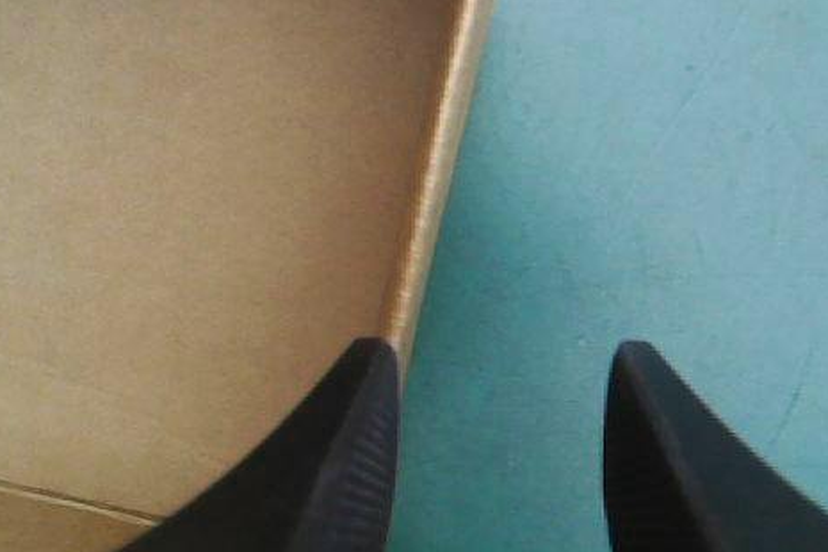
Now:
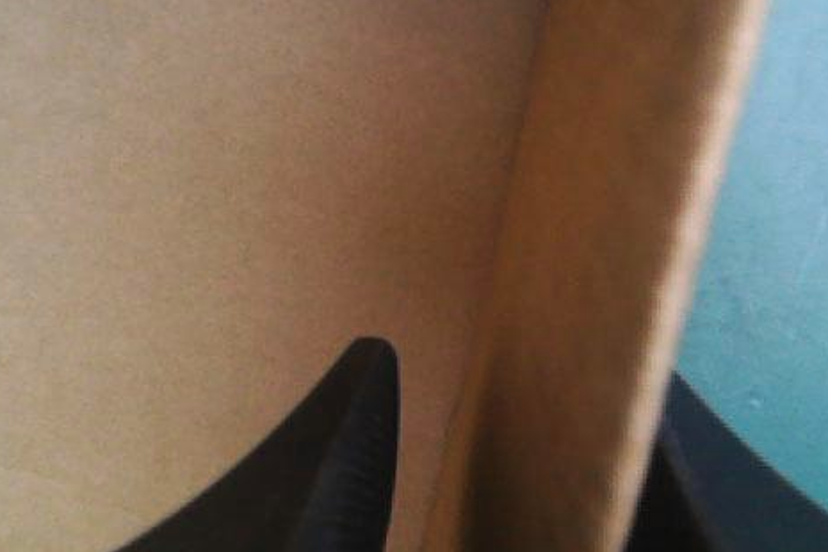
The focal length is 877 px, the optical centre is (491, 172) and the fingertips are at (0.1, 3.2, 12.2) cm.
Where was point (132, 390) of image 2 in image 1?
[162, 325]
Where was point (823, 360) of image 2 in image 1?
[625, 315]
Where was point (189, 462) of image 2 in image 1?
[196, 378]
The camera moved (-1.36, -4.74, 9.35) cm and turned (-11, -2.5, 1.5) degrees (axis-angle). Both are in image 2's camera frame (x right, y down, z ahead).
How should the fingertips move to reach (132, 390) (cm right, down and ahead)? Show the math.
Same point in image 1: (162, 325)
Lens distortion: small
Corrected for the turn = (162, 325) rotated by (11, 2.5, -1.5) degrees = (212, 162)
Disparity in y = 162 − 390 = -228 px
Pixels from centre = 162 − 172 = -10 px
Depth = (focal length × move down − pixels from centre × move ahead) / disparity = (877 × (-4.74) − (-10) × 9.35) / (-228) = (-4156.98 − (-93.5)) / (-228) = -4063.48 / (-228) = 17.8 cm
Right of the camera = (x − centre x) × depth / focal length = (132 − 491) × 17.8 / 877 = -7.3 cm
Down from the camera = (y − centre y) × depth / focal length = (390 − 172) × 17.8 / 877 = 4.4 cm
From the fingertips = (right, down, depth) − fingertips = (-7.3, 4.4, 17.8) − (0.1, 3.2, 12.2) = (-7.4, 1.2, 5.6) cm
Between the fingers? no
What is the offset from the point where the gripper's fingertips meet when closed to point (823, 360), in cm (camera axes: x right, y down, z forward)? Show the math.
Same point in image 1: (625, 315)
Lens distortion: small
Corrected for the turn = (625, 315) rotated by (11, 2.5, -1.5) degrees = (664, 142)
Disparity in y = 142 − 360 = -218 px
Pixels from centre = 142 − 172 = -30 px
Depth = (focal length × move down − pixels from centre × move ahead) / disparity = (877 × (-4.74) − (-30) × 9.35) / (-218) = (-4156.98 − (-280.5)) / (-218) = -3876.48 / (-218) = 17.8 cm
Right of the camera = (x − centre x) × depth / focal length = (823 − 491) × 17.8 / 877 = 6.7 cm
Down from the camera = (y − centre y) × depth / focal length = (360 − 172) × 17.8 / 877 = 3.8 cm
From the fingertips = (right, down, depth) − fingertips = (6.7, 3.8, 17.8) − (0.1, 3.2, 12.2) = (6.6, 0.6, 5.6) cm
Between the fingers? no
